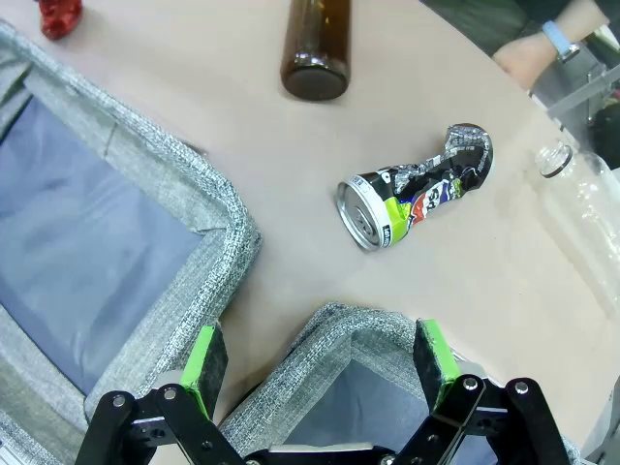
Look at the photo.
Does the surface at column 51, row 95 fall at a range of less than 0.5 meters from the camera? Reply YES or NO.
YES
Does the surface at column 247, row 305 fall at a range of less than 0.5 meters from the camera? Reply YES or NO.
YES
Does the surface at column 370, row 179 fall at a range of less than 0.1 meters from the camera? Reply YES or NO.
NO
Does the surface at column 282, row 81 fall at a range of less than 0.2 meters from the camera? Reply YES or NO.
NO
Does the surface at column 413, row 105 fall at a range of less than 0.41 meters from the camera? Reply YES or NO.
YES
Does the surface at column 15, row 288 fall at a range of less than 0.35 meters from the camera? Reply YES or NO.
YES
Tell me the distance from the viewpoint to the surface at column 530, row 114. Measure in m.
Approximately 0.319 meters.
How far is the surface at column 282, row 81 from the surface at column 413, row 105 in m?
Looks like 0.122 meters.
